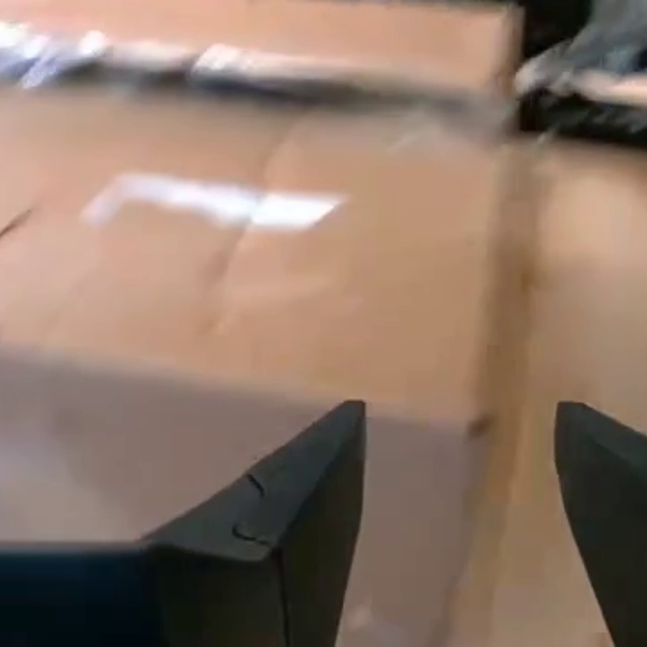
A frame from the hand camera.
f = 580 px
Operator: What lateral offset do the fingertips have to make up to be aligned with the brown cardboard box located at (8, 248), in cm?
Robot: 13.9 to the left
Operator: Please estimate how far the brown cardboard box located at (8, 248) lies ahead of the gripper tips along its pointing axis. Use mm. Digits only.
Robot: 87
